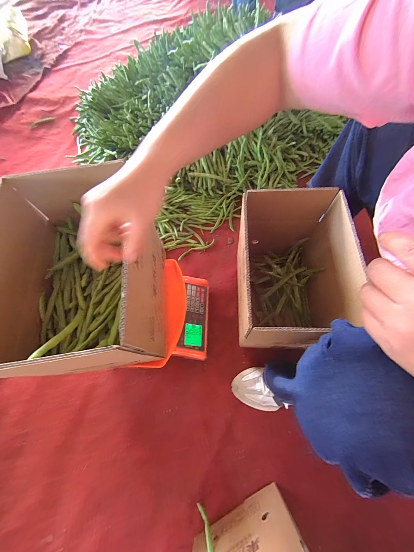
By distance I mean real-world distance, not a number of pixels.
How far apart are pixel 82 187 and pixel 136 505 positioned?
2.306ft

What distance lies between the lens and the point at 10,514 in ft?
1.614

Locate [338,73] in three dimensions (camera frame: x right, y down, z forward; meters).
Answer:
(0.120, -0.184, 0.191)

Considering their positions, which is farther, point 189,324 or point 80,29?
point 80,29

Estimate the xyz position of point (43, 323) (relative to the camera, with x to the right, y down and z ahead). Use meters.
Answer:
(-0.291, 0.085, 0.374)

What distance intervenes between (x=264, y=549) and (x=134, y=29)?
2.855 m

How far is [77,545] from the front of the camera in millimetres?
469

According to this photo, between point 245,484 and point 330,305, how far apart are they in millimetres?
461

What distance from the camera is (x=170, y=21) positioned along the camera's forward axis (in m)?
1.665

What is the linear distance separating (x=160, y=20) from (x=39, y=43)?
96.2 centimetres

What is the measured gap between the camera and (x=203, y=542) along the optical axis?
0.427 m

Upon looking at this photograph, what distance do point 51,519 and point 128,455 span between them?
0.669ft

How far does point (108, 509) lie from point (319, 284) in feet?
2.409

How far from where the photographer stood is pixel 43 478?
0.514 metres

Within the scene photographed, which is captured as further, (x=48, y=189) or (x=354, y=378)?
(x=48, y=189)

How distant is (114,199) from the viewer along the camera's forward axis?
0.661 ft

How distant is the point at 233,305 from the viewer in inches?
26.37

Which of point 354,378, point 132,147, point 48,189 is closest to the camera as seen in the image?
point 354,378

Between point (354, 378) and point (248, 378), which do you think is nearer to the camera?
point (354, 378)

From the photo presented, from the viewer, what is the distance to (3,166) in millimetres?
1039

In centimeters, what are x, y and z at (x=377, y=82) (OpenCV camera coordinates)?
(14.8, -16.8, 18.2)

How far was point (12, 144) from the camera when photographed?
1.097m

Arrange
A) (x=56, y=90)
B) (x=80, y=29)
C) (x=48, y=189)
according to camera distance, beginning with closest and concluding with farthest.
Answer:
1. (x=48, y=189)
2. (x=56, y=90)
3. (x=80, y=29)
